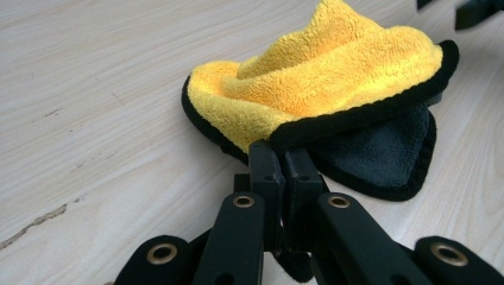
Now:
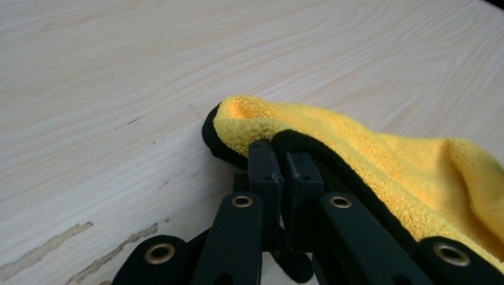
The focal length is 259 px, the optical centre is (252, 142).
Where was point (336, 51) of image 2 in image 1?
[268, 33]
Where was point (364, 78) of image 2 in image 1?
hidden
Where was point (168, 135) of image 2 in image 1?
[86, 123]
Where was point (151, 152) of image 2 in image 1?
[67, 140]
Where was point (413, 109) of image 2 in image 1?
hidden
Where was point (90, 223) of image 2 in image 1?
out of view
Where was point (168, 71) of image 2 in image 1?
[93, 65]
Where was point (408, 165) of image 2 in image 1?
hidden
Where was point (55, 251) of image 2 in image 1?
out of view
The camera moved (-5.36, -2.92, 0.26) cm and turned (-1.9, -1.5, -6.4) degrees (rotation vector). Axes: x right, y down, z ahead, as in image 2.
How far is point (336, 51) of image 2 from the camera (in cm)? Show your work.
Same point in image 1: (268, 33)
Lens distortion: small
Corrected for the turn = (268, 33) rotated by (1.9, 1.5, 6.4) degrees = (288, 25)
Shift in x = 288 - 336 = -48 px
Pixels from centre = 288 - 252 = 36 px
Depth = (focal length * move right - pixels from centre * move ahead) / shift = (259 * (-5.36) - 36 * 0.26) / (-48) = (-1388.24 - 9.36) / (-48) = -1397.6 / (-48) = 29.1 cm
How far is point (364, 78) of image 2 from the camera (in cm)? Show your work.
Same point in image 1: hidden, so can't triangulate
Depth ≈ 26.5 cm
